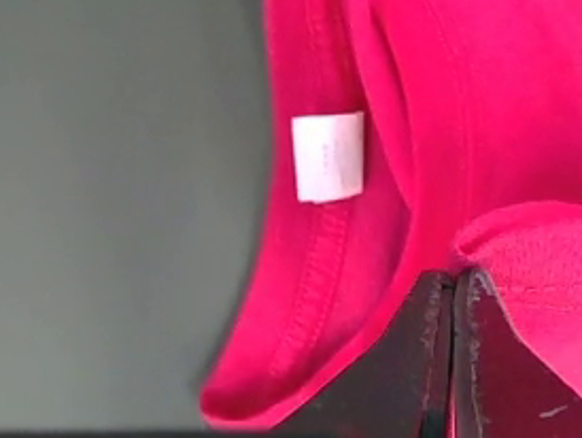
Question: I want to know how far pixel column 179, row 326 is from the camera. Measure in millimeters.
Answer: Approx. 289mm.

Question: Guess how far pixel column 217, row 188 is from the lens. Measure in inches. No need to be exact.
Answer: Approx. 11in.

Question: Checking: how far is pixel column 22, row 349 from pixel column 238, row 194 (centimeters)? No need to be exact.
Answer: Approx. 9cm.

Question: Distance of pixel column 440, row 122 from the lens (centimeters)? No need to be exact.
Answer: Approx. 26cm.

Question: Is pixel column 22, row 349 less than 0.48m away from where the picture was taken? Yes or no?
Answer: Yes.

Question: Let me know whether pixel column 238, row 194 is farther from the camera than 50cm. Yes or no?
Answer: No.

